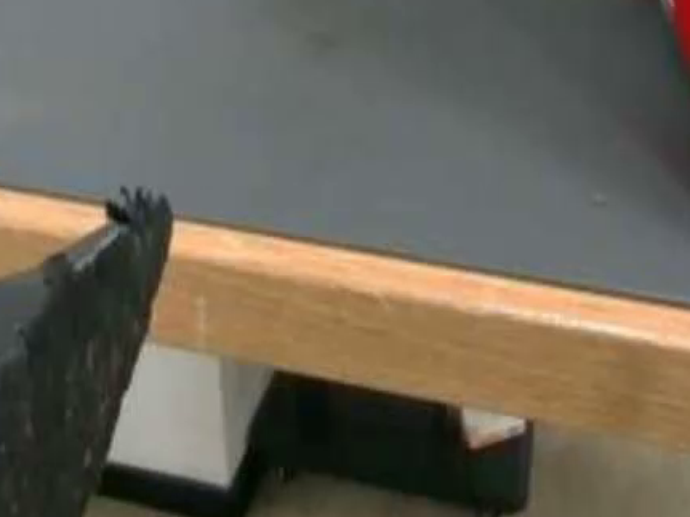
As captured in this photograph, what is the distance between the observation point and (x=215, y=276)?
233 mm

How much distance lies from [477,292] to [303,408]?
1.150m

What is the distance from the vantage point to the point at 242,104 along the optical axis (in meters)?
0.301

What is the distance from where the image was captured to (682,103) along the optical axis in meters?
0.301

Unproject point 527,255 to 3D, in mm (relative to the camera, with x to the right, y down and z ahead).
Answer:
(53, -1, 223)

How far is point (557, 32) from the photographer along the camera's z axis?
0.362m

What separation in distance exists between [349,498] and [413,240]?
42.88 inches

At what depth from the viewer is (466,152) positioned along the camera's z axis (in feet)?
0.886

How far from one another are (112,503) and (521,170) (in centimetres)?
115.2

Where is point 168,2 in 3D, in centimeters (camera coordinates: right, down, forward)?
(-8.4, -9.4, 38.9)

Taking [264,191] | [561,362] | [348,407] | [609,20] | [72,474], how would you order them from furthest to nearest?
1. [348,407]
2. [609,20]
3. [264,191]
4. [561,362]
5. [72,474]

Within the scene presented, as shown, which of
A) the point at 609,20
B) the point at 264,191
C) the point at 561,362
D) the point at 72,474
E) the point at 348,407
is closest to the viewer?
the point at 72,474

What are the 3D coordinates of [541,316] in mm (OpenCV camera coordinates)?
(53, 12, 207)

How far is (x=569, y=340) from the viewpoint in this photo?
0.206 meters

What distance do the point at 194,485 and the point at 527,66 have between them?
40.10 inches

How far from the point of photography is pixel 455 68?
32.8 cm

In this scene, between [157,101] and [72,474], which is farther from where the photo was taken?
[157,101]

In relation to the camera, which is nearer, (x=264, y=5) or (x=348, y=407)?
(x=264, y=5)

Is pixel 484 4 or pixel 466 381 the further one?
pixel 484 4

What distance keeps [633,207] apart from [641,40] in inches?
5.31

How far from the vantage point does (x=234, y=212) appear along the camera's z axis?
0.802ft

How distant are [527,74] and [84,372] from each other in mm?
250

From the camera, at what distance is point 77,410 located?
4.22 inches
